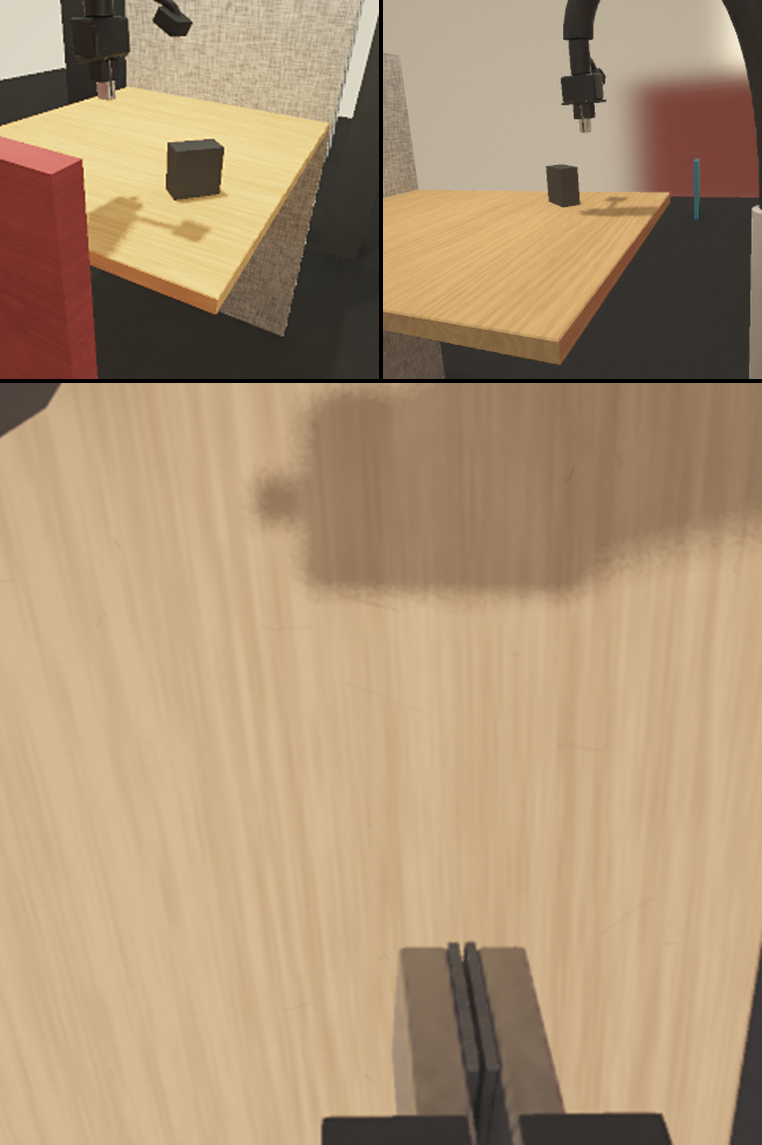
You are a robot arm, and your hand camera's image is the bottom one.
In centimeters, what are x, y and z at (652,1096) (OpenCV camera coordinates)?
(11.9, 14.6, 43.4)

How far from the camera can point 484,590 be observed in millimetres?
319

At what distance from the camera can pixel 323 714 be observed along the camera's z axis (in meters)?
0.34

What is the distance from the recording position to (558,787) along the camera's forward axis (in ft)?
1.17

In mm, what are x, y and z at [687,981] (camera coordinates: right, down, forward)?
(125, 88, 403)

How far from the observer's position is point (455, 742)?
0.34m

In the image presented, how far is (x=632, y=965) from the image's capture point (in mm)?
398

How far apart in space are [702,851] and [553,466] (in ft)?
0.52

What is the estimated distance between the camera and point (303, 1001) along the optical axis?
400mm

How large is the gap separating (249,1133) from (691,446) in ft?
1.08

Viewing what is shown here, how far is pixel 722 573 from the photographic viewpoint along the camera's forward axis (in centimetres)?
31.9

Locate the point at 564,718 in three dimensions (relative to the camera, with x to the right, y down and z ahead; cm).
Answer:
(6.3, -1.6, 34.2)

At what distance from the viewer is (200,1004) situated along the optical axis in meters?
0.40

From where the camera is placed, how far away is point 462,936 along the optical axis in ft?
1.27
